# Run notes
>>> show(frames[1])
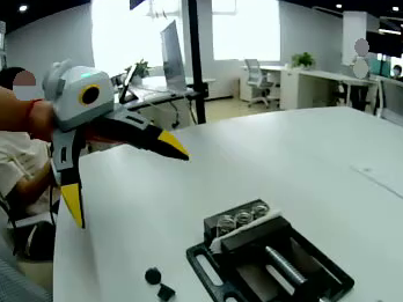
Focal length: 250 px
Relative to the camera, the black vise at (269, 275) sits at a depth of 0.2 m.
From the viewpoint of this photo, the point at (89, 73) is 0.3 m away.
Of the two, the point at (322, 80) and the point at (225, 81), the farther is the point at (225, 81).
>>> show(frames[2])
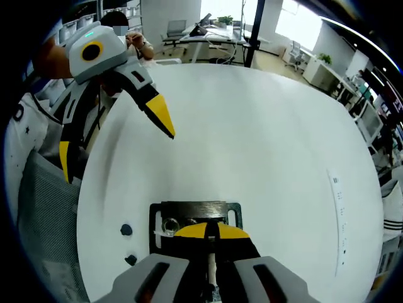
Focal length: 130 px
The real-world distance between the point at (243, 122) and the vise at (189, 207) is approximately 0.2 m.
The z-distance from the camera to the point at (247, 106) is 0.3 m.
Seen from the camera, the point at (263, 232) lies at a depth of 0.2 m.
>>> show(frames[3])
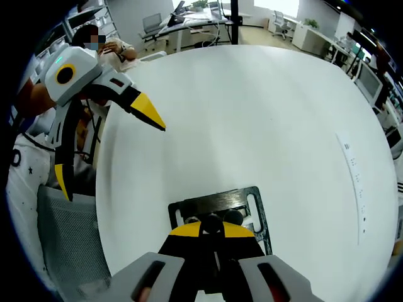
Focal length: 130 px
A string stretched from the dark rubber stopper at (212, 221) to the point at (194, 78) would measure 0.3 m.
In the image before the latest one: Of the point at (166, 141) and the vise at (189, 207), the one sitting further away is the point at (166, 141).
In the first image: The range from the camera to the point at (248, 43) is 4.5 m.
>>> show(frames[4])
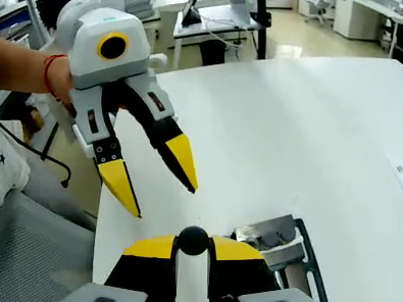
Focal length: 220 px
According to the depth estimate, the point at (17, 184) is 0.2 m from the camera.
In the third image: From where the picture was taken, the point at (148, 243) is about 0.2 m away.
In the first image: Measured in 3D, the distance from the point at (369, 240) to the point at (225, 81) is 4.6 m.
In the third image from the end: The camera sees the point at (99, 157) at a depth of 0.2 m.
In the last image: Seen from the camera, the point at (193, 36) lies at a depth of 0.6 m.
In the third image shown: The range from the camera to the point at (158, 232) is 0.2 m.
